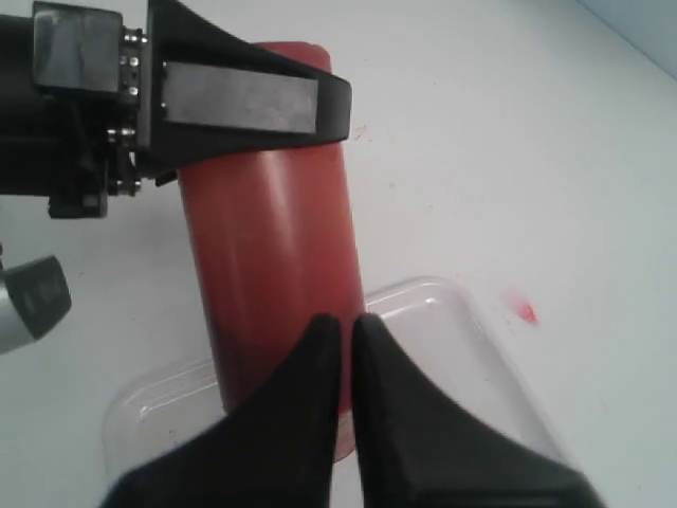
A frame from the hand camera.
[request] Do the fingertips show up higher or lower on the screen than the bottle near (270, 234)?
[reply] Lower
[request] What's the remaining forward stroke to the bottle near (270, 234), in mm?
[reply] 57 mm
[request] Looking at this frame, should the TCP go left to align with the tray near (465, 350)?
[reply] No
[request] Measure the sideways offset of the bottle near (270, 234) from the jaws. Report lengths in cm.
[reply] 2.3 cm left
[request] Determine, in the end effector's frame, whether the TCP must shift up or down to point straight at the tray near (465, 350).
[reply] Down
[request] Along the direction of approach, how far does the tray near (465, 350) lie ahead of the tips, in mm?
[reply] 217 mm
